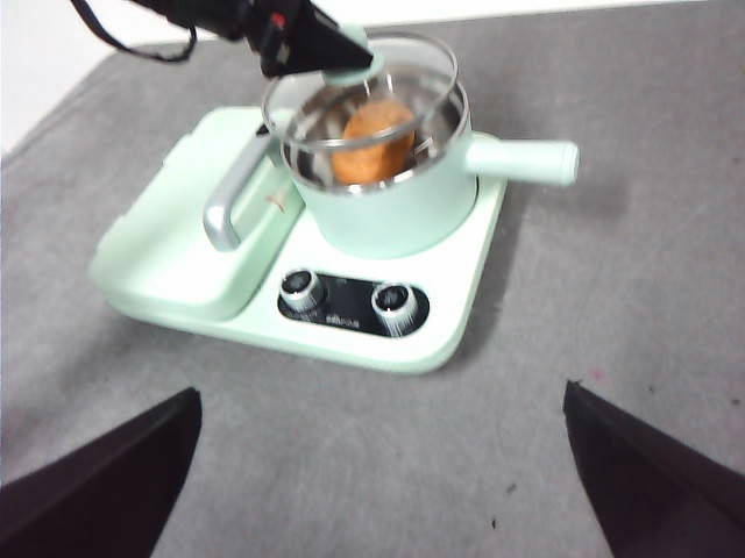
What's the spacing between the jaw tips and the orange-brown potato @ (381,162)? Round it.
13 inches

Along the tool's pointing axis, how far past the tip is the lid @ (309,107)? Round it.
14 inches

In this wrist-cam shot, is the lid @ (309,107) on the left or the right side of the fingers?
left

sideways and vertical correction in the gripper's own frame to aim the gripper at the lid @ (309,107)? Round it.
left 2 inches and up 2 inches

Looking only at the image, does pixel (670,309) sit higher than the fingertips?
yes

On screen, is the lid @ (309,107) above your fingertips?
yes

